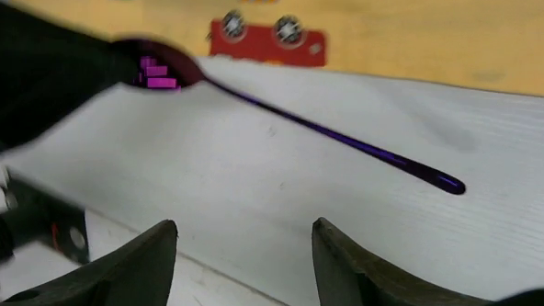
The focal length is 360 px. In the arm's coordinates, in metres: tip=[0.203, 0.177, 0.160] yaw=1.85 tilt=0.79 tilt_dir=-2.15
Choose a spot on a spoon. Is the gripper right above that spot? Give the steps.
Spoon: pixel (165, 68)
Where the gripper would land: (355, 154)
Error right in the image: about -0.076 m
Error up in the image: about 0.060 m
Image right, in the arm's axes = (cos(yaw), sin(yaw)) = (cos(1.85), sin(1.85)) = (-0.276, 0.961)
Image up, in the arm's axes = (-sin(yaw), cos(yaw)) = (-0.961, -0.276)
Move = error right * image right + error up * image up = -0.076 * (-0.276, 0.961) + 0.060 * (-0.961, -0.276) = (-0.037, -0.090) m
Target = tip + move = (0.203, 0.177) + (-0.037, -0.090) = (0.166, 0.087) m
Length of the move = sqrt((-0.037)^2 + (-0.090)^2) = 0.097 m
Lined up (within 0.02 m)? 0.097 >= 0.02, so no
